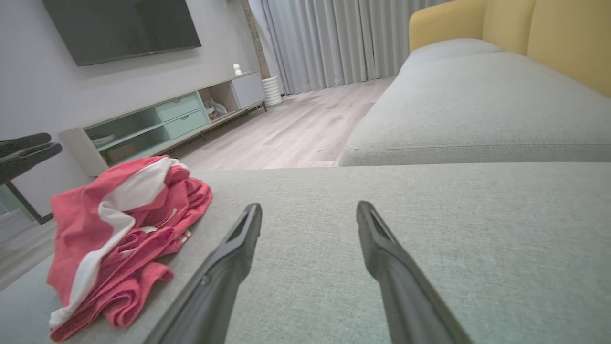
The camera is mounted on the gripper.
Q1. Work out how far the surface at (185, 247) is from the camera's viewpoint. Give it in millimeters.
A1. 273

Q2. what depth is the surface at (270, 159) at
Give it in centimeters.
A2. 154.4

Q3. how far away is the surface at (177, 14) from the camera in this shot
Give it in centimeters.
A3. 216.1

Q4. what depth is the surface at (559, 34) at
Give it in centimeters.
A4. 74.1

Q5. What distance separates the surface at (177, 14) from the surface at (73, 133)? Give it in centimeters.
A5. 148.3

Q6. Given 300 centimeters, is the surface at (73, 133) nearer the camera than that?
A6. Yep

